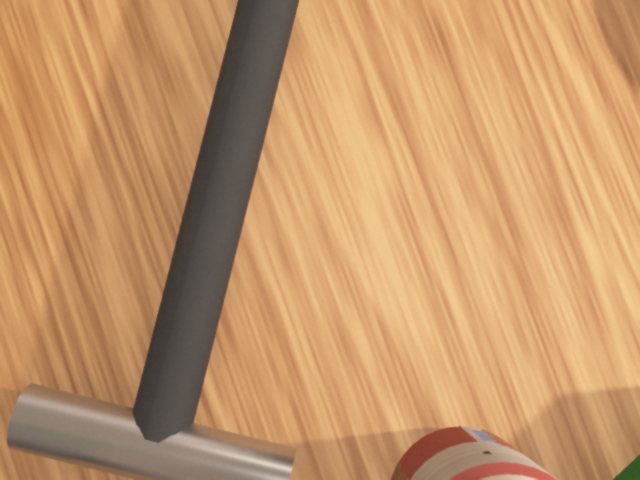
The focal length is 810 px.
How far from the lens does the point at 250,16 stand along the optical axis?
1.070ft

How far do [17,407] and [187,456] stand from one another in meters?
0.069

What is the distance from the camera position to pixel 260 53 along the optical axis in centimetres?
32.5

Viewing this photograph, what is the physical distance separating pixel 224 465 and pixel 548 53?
0.219m

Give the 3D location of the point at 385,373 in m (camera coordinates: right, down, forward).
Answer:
(0.027, 0.056, 0.340)

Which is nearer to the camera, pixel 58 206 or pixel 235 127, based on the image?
pixel 235 127

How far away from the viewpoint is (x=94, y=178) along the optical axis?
0.346 metres

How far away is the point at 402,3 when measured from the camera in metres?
0.352

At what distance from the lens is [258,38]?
325 millimetres

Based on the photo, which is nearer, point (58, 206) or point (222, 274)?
point (222, 274)

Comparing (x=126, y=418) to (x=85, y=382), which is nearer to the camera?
(x=126, y=418)

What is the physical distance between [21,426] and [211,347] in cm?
7.8

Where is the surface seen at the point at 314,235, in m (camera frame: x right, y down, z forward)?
(-0.002, -0.002, 0.344)

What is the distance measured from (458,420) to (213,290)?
0.116 meters

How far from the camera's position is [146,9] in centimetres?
35.2

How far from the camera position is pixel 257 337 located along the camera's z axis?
13.42 inches

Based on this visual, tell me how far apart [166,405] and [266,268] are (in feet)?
0.230

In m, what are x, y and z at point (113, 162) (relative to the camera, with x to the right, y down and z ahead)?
(-0.088, -0.033, 0.347)

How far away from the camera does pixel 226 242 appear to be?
0.322 metres

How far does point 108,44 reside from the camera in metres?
0.351

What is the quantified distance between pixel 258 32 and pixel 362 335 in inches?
5.18
